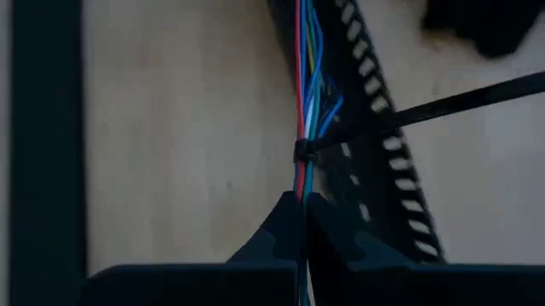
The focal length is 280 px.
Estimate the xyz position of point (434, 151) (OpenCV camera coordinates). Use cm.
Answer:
(12.4, -0.2, 21.2)

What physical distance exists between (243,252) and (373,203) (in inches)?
6.25

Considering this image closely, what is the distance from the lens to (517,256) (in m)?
0.204

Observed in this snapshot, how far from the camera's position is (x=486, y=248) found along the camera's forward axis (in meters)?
0.204

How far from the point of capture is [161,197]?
20.5cm

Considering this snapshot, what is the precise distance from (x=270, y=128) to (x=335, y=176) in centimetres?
6.0

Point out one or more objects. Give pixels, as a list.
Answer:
- cables [306,77]
- black ziptie [443,105]

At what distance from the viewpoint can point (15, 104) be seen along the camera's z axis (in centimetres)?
20.9

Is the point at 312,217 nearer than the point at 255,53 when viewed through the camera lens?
Yes

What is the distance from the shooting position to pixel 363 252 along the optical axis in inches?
2.37

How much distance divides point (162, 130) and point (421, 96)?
0.203 m

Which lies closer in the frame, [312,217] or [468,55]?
[312,217]

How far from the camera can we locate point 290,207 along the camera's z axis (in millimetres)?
86

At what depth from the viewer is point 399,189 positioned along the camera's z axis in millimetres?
199

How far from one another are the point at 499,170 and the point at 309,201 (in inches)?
7.90

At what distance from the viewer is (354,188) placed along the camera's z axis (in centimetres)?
20.0

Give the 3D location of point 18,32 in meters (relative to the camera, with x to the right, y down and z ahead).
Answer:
(-0.200, -0.095, 0.215)
